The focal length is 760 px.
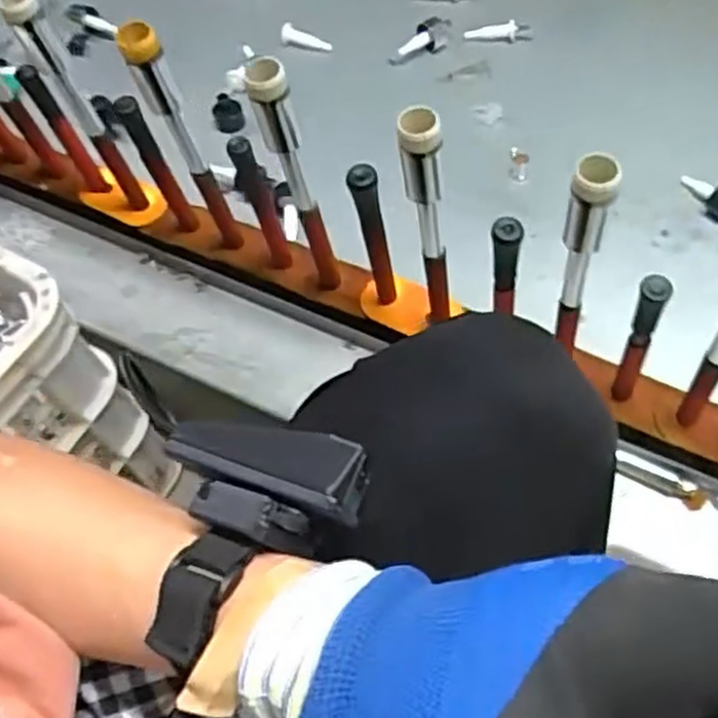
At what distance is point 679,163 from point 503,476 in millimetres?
520

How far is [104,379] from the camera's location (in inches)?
25.87

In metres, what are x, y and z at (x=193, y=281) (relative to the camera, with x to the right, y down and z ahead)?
(-0.148, -0.069, 0.714)

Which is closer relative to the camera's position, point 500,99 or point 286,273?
point 286,273

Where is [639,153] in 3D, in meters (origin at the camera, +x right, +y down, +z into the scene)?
(0.281, -0.205, 0.745)

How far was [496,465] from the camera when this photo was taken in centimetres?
33.9

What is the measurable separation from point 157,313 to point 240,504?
470 mm

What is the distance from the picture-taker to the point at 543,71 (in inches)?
32.04

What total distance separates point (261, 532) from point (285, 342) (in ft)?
1.393

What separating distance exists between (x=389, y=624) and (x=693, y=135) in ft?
2.294

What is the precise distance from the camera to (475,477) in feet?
1.129

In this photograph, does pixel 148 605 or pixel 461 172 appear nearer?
pixel 148 605

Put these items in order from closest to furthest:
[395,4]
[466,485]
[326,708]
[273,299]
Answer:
[326,708], [466,485], [273,299], [395,4]

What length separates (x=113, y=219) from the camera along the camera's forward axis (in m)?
0.741

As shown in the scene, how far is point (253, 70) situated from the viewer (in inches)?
18.47

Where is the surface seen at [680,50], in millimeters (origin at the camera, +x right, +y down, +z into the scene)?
(356, -340, 820)

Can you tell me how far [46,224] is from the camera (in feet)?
2.550

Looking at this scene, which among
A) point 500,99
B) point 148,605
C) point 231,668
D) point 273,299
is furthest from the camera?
point 500,99

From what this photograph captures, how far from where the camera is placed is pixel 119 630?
280 millimetres

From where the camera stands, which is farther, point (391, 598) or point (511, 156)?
point (511, 156)

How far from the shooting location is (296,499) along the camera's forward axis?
261 millimetres

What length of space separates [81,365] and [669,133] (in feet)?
1.985

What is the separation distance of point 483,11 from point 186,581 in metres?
0.814
